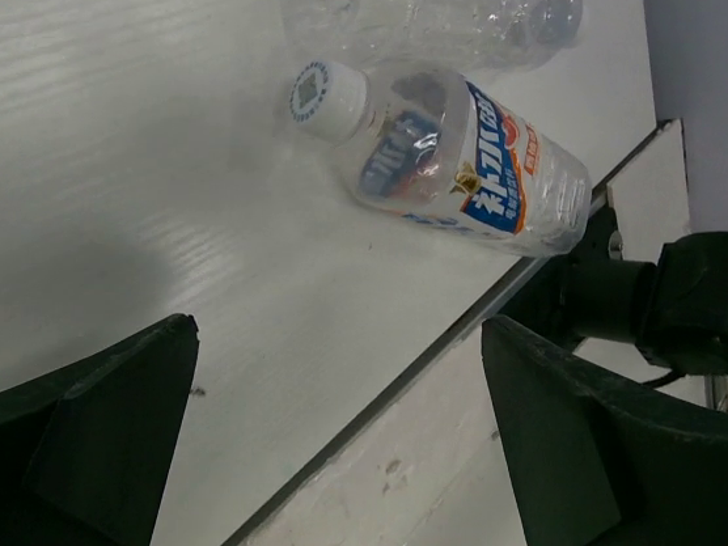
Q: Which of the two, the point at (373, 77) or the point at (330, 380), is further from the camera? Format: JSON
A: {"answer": "point at (330, 380)"}
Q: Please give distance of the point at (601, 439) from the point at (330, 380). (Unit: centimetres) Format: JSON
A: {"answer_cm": 18.7}
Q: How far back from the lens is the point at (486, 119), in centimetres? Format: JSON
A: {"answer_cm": 21.9}
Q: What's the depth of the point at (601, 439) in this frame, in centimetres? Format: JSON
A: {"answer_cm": 8.2}
